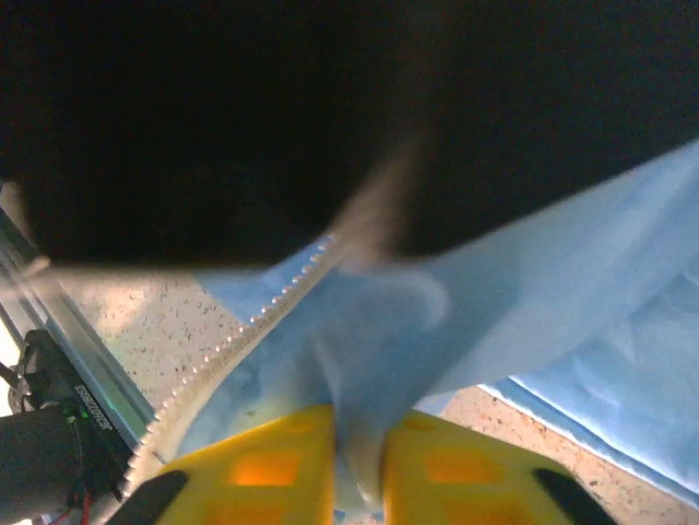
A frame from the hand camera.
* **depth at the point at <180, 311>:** 9 inches
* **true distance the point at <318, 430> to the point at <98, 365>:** 10 inches
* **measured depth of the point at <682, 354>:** 5 inches
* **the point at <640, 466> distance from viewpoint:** 5 inches
